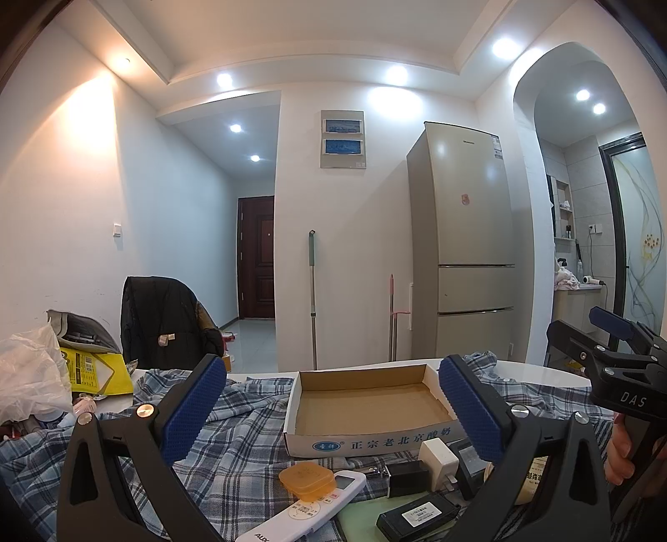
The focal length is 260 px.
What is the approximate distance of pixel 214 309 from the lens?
11.048 ft

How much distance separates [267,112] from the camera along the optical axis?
207.7 cm

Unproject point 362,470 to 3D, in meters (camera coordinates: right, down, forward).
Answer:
(0.033, 0.207, 0.224)

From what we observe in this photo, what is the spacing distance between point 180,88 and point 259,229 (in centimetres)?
298.2

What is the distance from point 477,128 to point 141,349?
9.633ft

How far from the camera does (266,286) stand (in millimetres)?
4325

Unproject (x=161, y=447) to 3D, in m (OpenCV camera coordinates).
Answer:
(-0.050, 0.049, 0.051)

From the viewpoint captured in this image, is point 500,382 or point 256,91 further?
point 256,91

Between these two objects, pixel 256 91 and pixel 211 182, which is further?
pixel 211 182

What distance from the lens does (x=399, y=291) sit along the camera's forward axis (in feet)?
5.632

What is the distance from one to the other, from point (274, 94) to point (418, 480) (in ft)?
7.852

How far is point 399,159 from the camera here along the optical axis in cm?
167.5

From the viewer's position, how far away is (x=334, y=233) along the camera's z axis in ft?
5.587

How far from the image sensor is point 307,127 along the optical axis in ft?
5.442

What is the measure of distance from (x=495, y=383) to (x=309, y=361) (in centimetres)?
149.3

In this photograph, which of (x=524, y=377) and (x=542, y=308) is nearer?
(x=524, y=377)

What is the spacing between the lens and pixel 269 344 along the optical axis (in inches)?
119.84

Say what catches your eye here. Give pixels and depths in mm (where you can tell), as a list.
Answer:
- fridge (467, 242): 1214 mm
- white charger (438, 457): 193 mm
- yellow bag (94, 371)
- orange square case (307, 480): 187 mm
- white remote (309, 511)
- dark jacket (163, 321): 1201 mm
